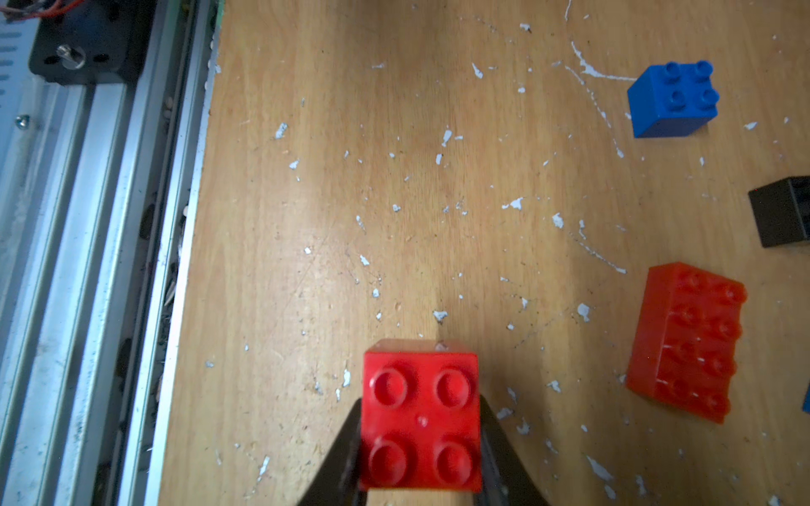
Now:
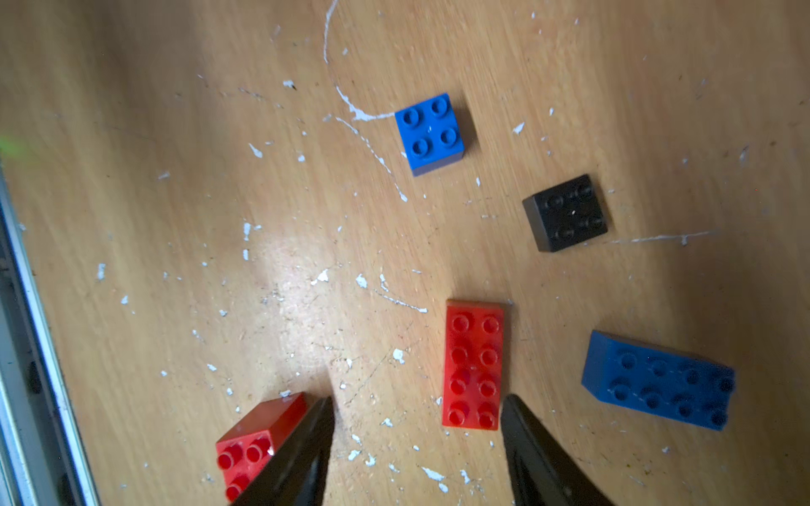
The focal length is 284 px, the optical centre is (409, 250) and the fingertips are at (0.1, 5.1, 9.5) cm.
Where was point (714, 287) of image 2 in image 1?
out of view
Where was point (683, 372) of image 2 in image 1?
out of view
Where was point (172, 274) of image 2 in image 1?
[354, 155]
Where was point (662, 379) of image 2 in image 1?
out of view
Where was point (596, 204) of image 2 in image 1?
out of view
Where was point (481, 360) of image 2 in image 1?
[711, 333]
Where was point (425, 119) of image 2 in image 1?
[683, 78]
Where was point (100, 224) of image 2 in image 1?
[297, 89]
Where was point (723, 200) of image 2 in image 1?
out of view
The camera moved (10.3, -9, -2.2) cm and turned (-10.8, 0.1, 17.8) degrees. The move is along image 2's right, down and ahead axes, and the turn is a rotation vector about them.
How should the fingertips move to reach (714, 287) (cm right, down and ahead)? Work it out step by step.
Match in image 1: out of view, so can't triangulate
Estimated depth ≈ 16.4 cm
Right of the camera = (x − centre x) × depth ÷ focal length = (714 − 409) × 16.4 ÷ 284 = 17.6 cm
Down from the camera = (y − centre y) × depth ÷ focal length = (287 − 250) × 16.4 ÷ 284 = 2.1 cm
From the fingertips = (right, down, depth) − fingertips = (17.6, 2.1, 16.4) − (0.1, 5.1, 9.5) = (17.5, -3.0, 6.9) cm
If I closed now, would that point be between the fingertips? no
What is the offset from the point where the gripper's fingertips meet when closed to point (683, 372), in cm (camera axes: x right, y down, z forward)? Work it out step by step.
Match in image 1: out of view, so can't triangulate
Estimated depth ≈ 14.6 cm
Right of the camera ≈ 14.1 cm
Down from the camera ≈ 5.9 cm
From the fingertips = (right, down, depth) − fingertips = (14.1, 5.9, 14.6) − (0.1, 5.1, 9.5) = (14.0, 0.8, 5.1) cm
If I closed now, would that point be between the fingertips? no
